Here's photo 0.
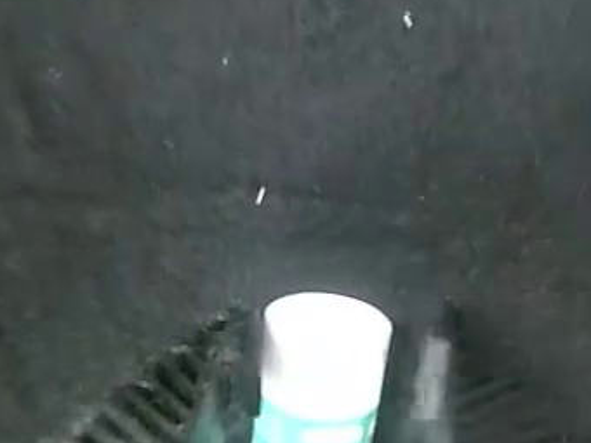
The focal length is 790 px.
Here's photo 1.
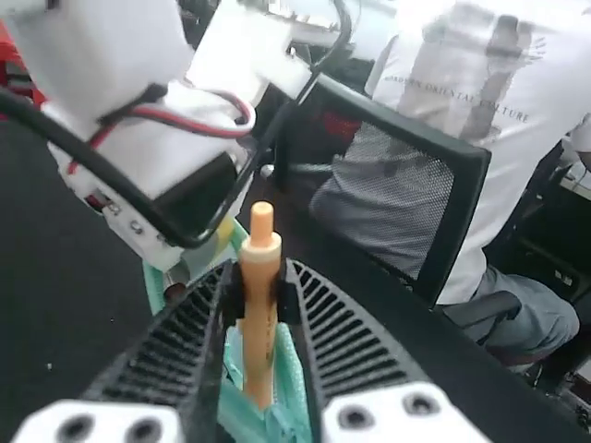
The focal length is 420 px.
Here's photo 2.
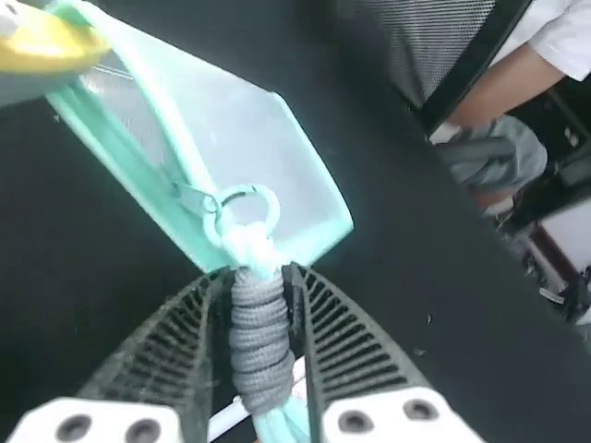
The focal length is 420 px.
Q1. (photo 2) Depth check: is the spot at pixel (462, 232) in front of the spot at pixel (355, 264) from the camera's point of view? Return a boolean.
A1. False

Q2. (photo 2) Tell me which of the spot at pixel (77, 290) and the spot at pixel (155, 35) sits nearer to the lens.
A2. The spot at pixel (77, 290) and the spot at pixel (155, 35) differ in depth, and the closer of them is the spot at pixel (77, 290).

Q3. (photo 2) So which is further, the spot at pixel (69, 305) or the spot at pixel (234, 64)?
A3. From the camera's viewpoint, the farther of the spot at pixel (69, 305) and the spot at pixel (234, 64) is the spot at pixel (234, 64).

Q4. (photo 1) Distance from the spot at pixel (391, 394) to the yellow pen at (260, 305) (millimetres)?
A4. The estimated distance from the spot at pixel (391, 394) to the yellow pen at (260, 305) is 65 mm.

